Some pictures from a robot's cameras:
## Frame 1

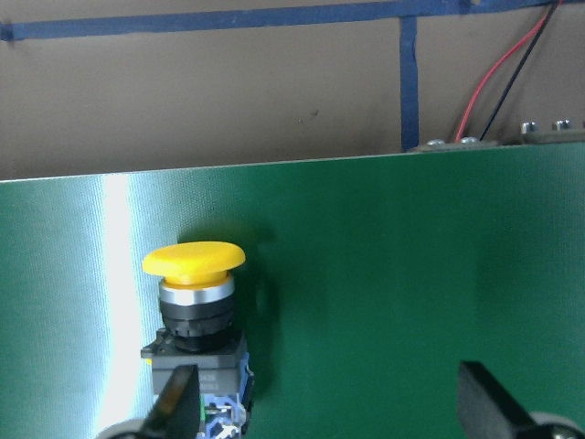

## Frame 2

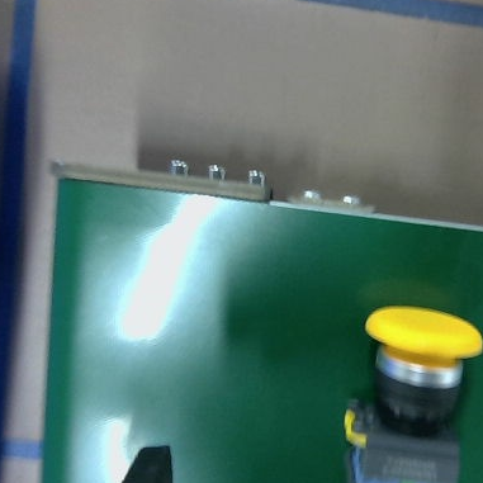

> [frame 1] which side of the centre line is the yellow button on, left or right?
left
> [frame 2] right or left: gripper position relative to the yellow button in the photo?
left
